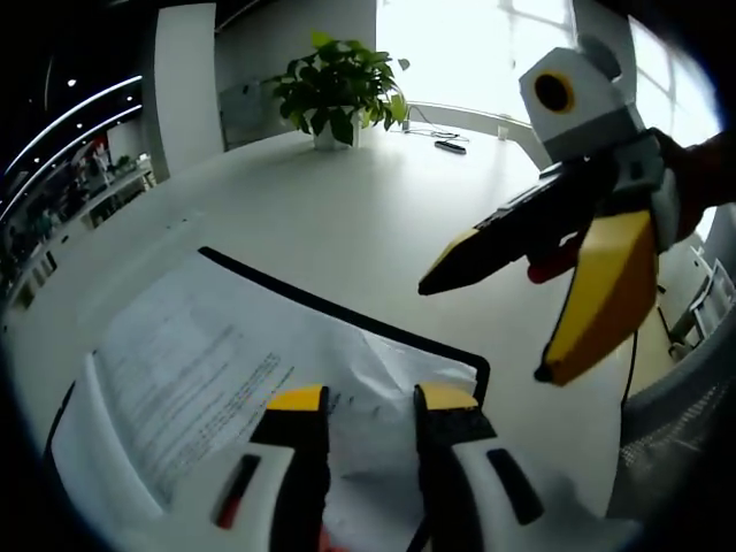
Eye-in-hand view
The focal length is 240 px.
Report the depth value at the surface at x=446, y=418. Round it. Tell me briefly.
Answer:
Roughly 8 cm from the viewpoint.
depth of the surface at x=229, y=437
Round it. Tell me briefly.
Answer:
Approximately 9 cm.
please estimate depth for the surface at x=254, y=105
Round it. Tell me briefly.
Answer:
It's about 212 cm away.
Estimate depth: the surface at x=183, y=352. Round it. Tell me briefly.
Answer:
It's roughly 13 cm from the lens.
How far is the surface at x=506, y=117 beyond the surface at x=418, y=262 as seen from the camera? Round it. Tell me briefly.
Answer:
Around 126 cm, I think.
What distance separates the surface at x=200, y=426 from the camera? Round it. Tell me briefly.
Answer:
Approximately 9 cm.
